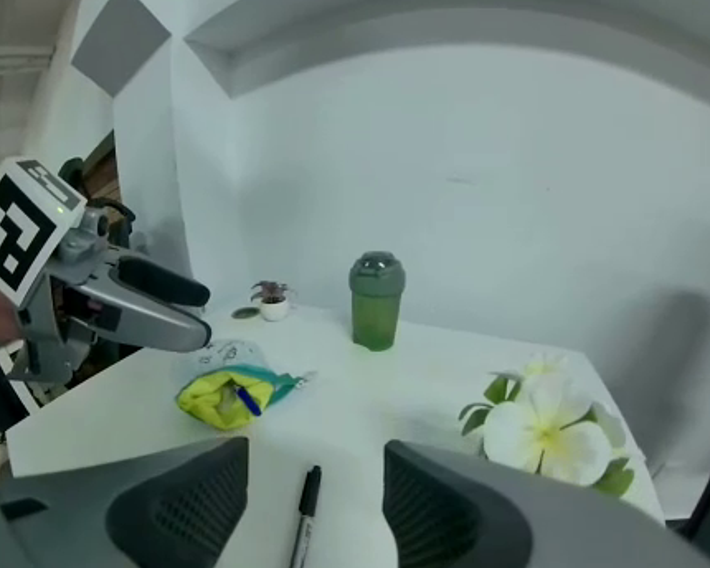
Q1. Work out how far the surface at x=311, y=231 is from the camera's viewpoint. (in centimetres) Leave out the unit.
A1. 62.7

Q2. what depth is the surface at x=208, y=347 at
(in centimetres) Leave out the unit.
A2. 33.0

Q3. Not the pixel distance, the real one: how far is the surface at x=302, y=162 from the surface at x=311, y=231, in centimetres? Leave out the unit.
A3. 17.3

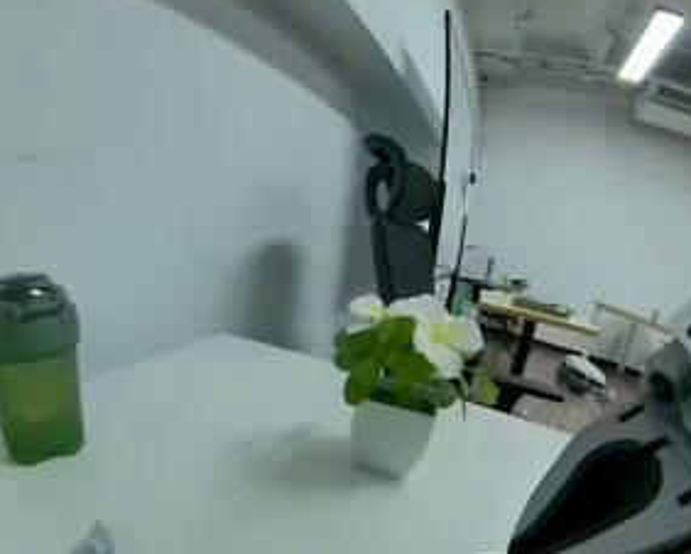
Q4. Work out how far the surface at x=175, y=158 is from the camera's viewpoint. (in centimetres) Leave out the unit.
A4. 59.9

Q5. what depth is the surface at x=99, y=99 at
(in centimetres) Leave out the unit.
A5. 45.1

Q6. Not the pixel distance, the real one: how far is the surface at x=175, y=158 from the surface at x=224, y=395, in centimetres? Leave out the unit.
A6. 42.6

